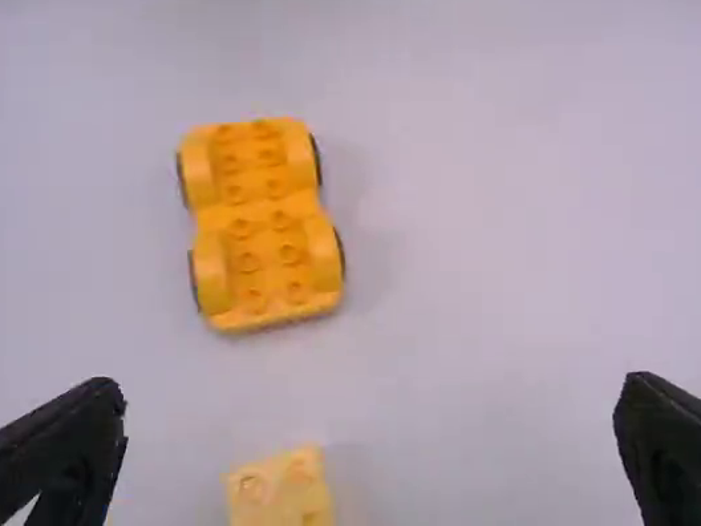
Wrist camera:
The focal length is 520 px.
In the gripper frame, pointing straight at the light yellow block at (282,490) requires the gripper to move down.
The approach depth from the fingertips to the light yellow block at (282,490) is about 0.042 meters.
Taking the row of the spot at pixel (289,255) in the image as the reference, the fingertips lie below it.
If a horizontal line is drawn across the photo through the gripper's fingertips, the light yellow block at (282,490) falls below it.
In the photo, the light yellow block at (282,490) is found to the left of the gripper.
